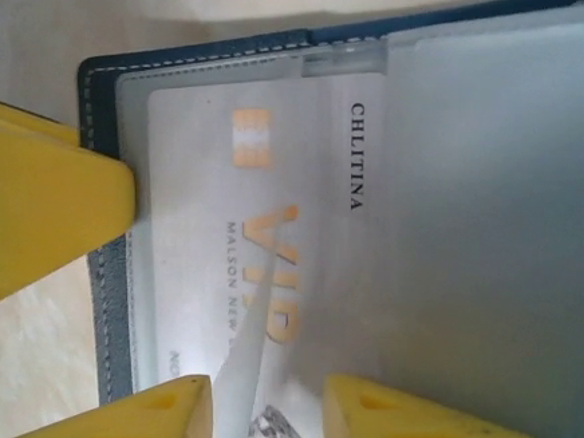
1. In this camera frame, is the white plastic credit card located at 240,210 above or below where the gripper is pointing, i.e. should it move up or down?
up
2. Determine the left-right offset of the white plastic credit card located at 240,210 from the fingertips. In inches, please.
0.2 to the left
